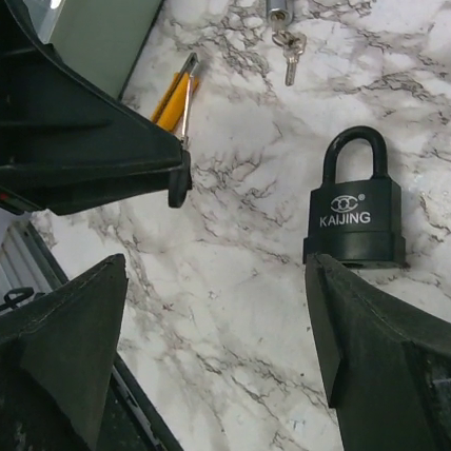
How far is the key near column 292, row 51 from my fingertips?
9 inches
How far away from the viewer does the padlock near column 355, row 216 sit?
9 inches
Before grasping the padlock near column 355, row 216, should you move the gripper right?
yes
